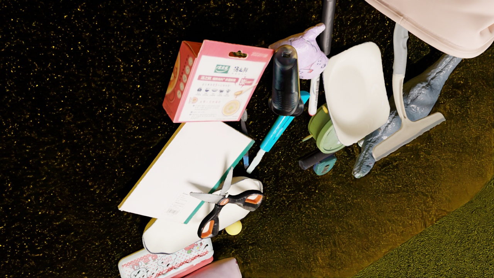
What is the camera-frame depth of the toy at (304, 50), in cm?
54.2
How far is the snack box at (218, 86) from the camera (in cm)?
48.2
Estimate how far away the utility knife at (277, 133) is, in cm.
68.1
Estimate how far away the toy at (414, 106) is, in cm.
79.6
